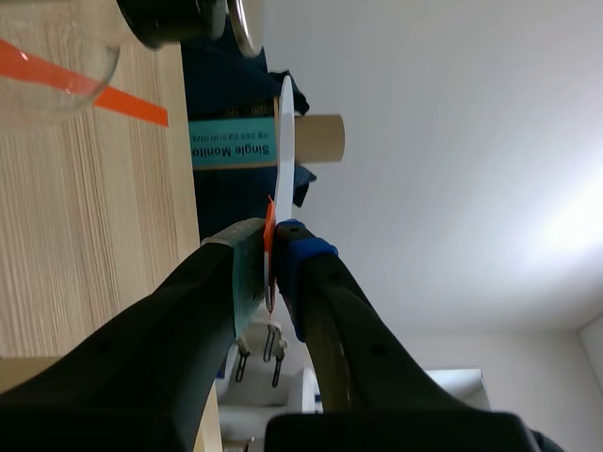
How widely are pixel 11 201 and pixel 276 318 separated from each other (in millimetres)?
2172

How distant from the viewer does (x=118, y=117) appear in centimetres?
30.9

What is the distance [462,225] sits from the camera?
1.44 meters

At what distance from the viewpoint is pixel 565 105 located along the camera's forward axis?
3.323 feet

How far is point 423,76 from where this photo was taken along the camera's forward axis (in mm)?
953

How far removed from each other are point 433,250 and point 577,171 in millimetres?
586

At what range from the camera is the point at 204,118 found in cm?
52.6

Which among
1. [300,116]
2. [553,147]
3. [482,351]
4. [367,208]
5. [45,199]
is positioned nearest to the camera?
[45,199]

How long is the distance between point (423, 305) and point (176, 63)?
73.33 inches

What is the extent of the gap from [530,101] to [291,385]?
6.093ft

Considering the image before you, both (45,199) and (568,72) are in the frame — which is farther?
(568,72)

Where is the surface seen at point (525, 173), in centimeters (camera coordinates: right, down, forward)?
(72.3, -16.6, 121.1)

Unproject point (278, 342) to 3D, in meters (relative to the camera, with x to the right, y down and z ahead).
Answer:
(-0.170, 0.698, 2.167)

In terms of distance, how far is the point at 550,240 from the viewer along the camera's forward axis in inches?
59.16

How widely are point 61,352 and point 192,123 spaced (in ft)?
1.22

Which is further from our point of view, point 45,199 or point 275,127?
point 275,127

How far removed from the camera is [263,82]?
524 millimetres

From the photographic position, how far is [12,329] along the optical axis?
0.650 feet

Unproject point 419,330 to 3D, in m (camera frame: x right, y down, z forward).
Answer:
(0.697, 0.666, 2.279)

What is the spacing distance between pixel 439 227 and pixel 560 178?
43.3 cm

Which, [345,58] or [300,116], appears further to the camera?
[345,58]

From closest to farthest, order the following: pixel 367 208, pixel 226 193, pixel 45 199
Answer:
pixel 45 199, pixel 226 193, pixel 367 208

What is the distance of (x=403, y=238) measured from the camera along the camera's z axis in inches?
59.79
